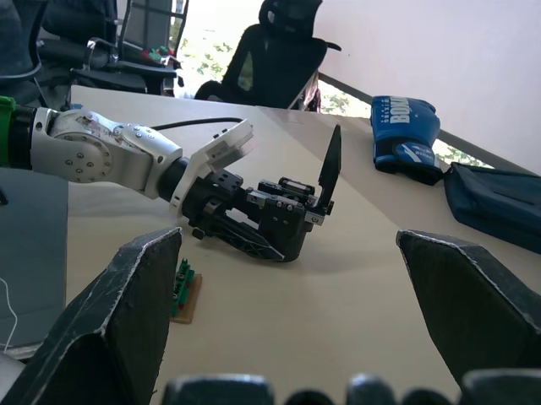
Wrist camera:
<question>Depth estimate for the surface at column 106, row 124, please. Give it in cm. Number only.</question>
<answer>30.7</answer>
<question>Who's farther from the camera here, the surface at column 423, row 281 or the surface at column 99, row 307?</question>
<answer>surface at column 423, row 281</answer>
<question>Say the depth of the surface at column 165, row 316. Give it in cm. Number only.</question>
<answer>8.7</answer>
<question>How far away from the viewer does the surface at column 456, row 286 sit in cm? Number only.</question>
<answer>7.6</answer>
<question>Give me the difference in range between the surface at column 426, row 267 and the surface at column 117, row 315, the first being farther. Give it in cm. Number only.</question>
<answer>2.9</answer>
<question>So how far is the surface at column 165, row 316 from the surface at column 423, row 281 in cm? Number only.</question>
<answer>7.1</answer>
